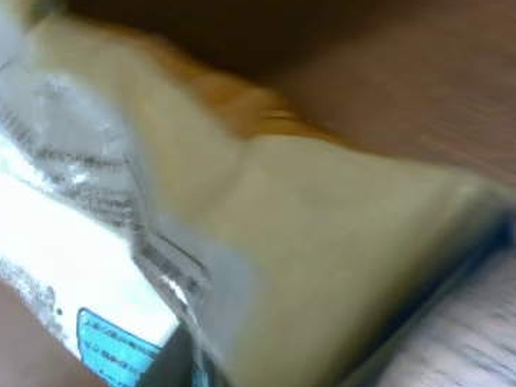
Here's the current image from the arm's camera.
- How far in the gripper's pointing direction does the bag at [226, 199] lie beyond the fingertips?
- 20 mm.
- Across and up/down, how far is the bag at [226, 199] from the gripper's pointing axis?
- 1 mm to the left / 22 mm up.
